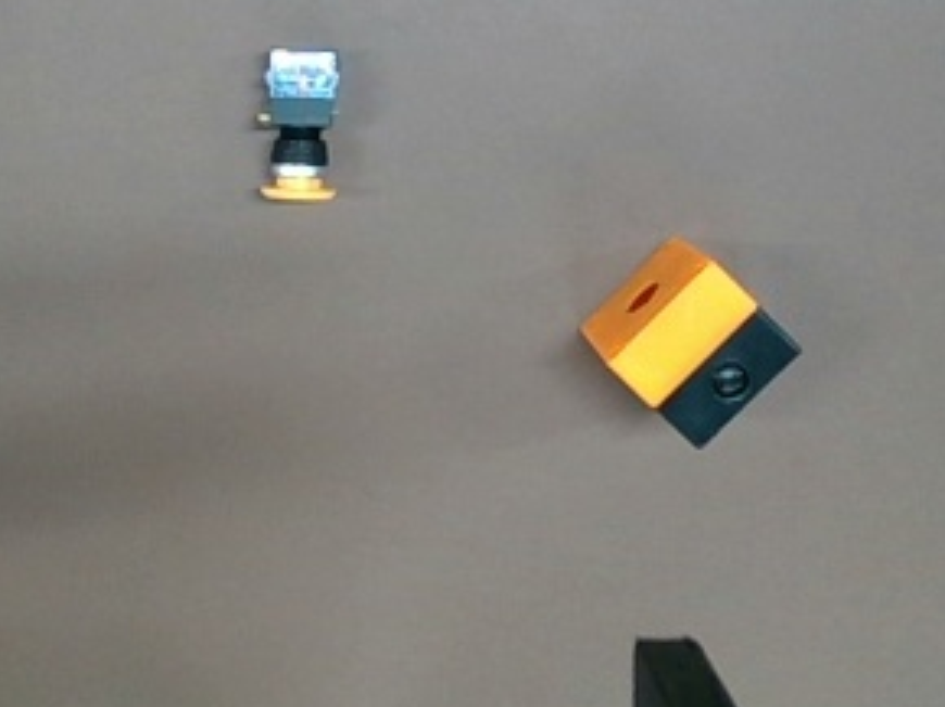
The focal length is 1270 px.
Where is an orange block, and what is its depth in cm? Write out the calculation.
Position in the image: (676, 314)
Edge pixels: (617, 371), (721, 267)
Apparent size = sqrt((721 - 617)^2 + (371 - 267)^2) = 147 px
Real size: about 7.0 cm
Depth = focal length * real size / apparent size = 1270 * 7.0 / 147 = 60.5 cm
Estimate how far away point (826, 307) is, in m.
0.676
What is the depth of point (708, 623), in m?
0.703
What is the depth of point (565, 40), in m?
0.653
